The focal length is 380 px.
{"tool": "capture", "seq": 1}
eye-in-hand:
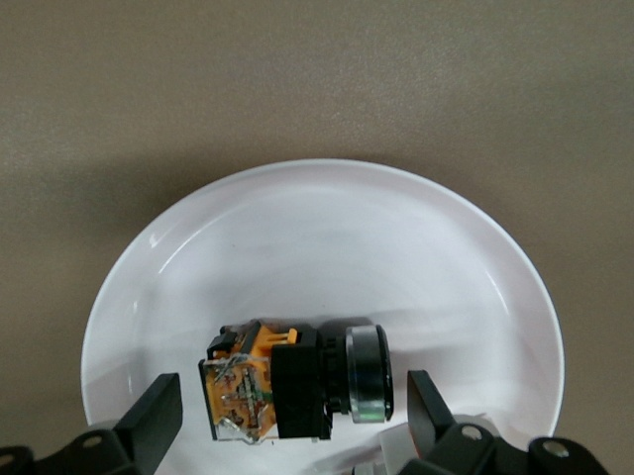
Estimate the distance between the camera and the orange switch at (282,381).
Around 135 millimetres
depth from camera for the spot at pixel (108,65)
Around 136 millimetres
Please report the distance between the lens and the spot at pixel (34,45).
Around 134 millimetres
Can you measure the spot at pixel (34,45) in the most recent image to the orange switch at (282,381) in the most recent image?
Around 148 millimetres
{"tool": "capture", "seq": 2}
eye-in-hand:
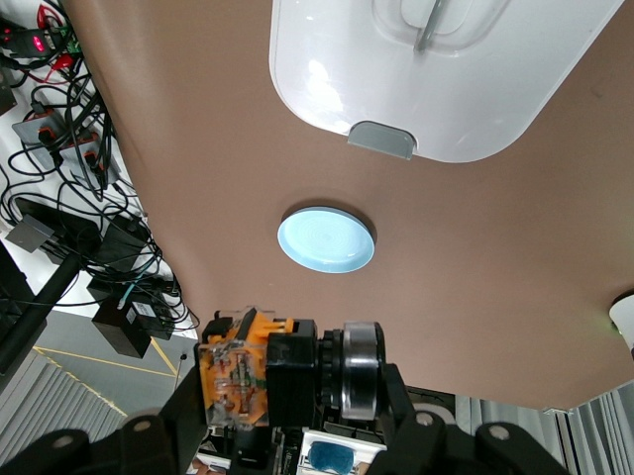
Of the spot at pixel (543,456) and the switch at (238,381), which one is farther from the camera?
The switch at (238,381)
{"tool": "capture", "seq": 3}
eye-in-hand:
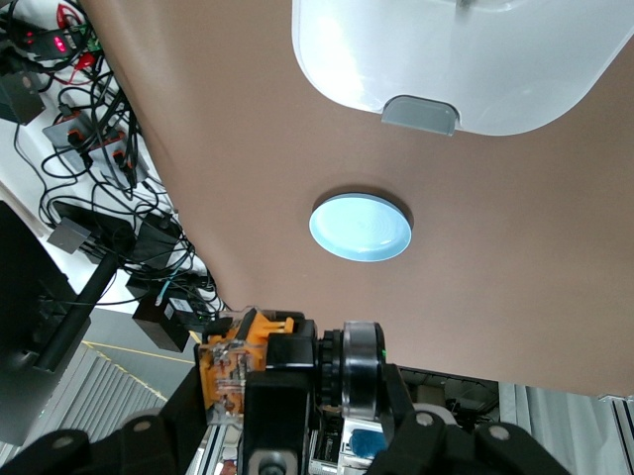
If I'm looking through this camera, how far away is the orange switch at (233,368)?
Around 135 millimetres
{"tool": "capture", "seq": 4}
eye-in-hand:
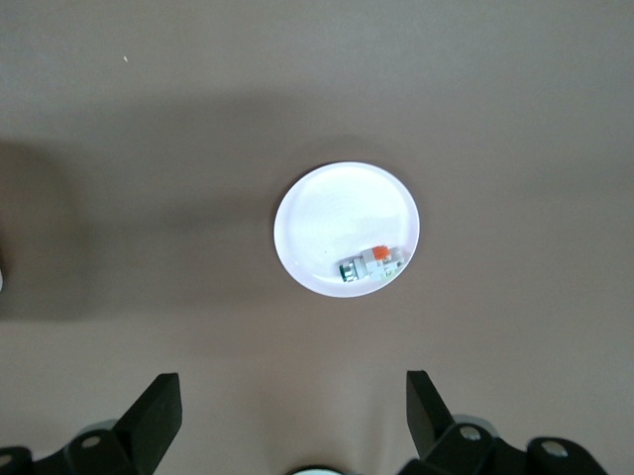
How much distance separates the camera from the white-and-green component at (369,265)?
Around 488 millimetres
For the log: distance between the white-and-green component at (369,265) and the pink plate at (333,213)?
Around 81 millimetres
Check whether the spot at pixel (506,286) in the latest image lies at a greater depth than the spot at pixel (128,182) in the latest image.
Yes
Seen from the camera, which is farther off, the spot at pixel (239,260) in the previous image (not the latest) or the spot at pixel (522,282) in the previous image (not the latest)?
The spot at pixel (239,260) in the previous image (not the latest)
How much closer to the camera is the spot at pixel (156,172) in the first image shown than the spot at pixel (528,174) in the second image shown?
404 millimetres
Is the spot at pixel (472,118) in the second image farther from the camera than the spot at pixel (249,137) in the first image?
Yes
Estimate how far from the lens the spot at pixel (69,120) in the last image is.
Around 440 millimetres
